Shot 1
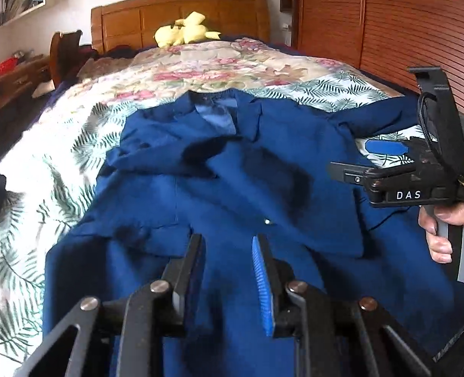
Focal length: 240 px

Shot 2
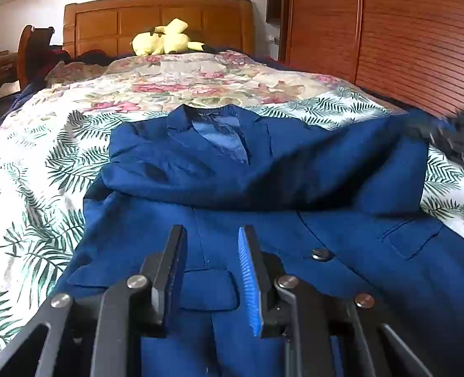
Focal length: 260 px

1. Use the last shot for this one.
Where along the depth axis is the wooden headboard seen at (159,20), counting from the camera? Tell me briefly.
Around 147.7 centimetres.
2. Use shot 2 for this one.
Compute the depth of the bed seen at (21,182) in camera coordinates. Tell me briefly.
Maybe 30.4 centimetres.
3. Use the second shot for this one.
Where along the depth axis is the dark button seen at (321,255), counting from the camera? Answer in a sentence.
The depth is 22.1 centimetres.
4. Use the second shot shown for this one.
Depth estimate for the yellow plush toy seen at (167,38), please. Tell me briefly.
Approximately 143.1 centimetres.
